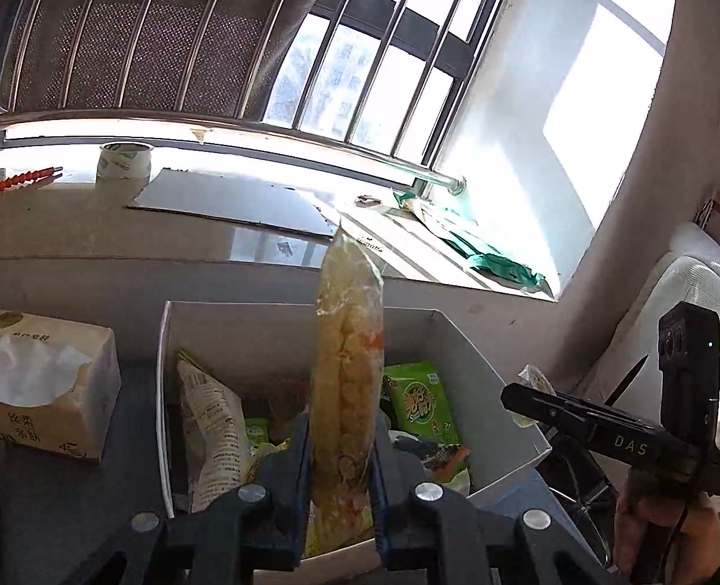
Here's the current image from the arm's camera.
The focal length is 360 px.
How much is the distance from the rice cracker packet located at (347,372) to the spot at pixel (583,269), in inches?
Estimated: 30.1 in.
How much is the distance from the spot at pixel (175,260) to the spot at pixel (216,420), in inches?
Estimated: 6.3 in.
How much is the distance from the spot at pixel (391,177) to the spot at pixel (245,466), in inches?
Estimated: 37.2 in.
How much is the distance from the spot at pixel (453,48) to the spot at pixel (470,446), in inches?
Estimated: 38.0 in.
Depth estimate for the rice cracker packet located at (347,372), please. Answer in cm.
Roughly 8.6 cm.
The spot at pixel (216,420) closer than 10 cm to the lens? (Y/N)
N
